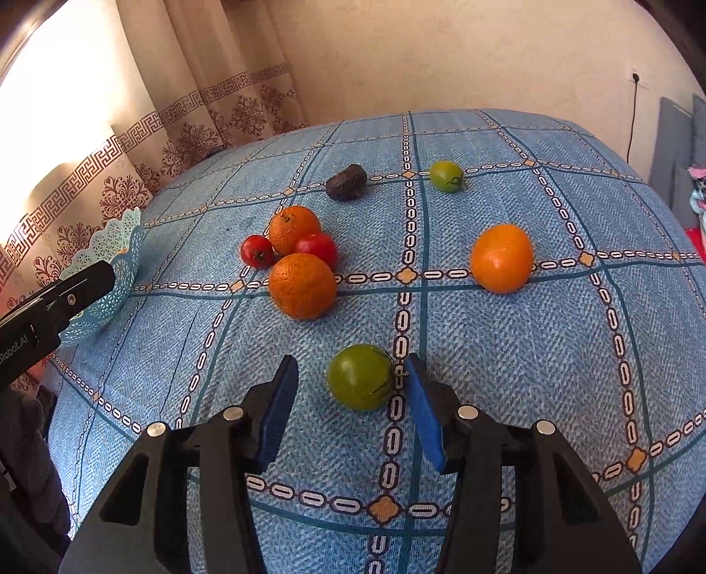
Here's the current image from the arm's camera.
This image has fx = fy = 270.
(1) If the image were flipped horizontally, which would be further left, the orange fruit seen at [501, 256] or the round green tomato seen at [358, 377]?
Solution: the orange fruit
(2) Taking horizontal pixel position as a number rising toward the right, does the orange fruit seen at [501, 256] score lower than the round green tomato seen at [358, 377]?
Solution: no
